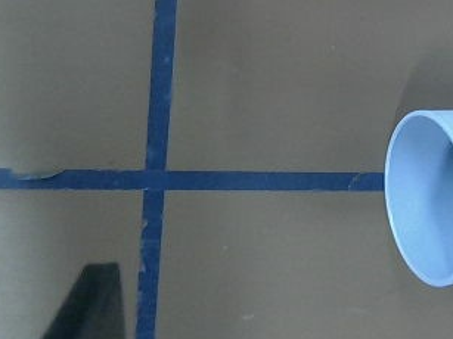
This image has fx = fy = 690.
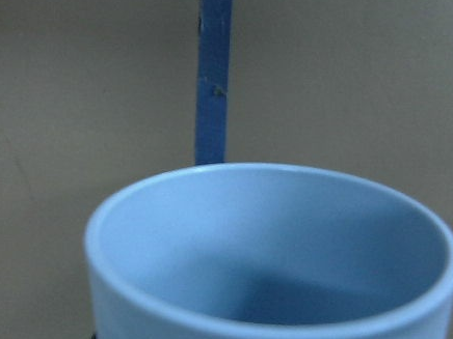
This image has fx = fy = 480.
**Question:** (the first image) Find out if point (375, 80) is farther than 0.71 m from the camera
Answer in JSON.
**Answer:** {"estimate": false}

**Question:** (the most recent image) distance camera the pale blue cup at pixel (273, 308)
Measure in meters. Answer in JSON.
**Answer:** {"estimate_m": 0.165}

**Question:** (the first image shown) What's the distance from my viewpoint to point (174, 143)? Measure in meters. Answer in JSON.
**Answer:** {"estimate_m": 0.328}

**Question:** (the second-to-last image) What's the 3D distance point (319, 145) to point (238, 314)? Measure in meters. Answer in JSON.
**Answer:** {"estimate_m": 0.098}

